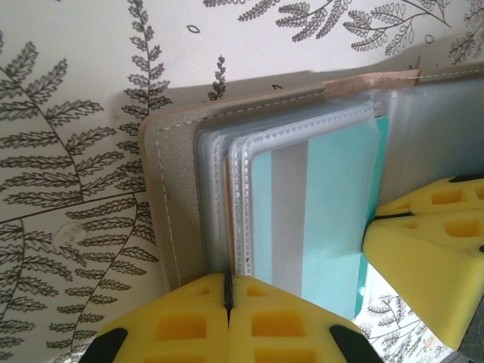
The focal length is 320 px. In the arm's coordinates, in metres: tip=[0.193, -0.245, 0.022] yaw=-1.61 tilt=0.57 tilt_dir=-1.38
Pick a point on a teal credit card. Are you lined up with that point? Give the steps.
Teal credit card: pixel (326, 214)
Where the gripper would land: (209, 271)
Error right in the image ≈ 0.034 m
Error up in the image ≈ 0.017 m
Image right, in the arm's axes = (cos(yaw), sin(yaw)) = (cos(-1.61), sin(-1.61)) = (-0.039, -0.999)
Image up, in the arm's axes = (-sin(yaw), cos(yaw)) = (0.999, -0.039)
Move = error right * image right + error up * image up = 0.034 * (-0.039, -0.999) + 0.017 * (0.999, -0.039) = (0.016, -0.035) m
Goal = tip + move = (0.193, -0.245) + (0.016, -0.035) = (0.209, -0.280) m
Distance to move = sqrt(0.016^2 + (-0.035)^2) = 0.038 m
Lined up (within 0.02 m)? 0.038 >= 0.02, so no
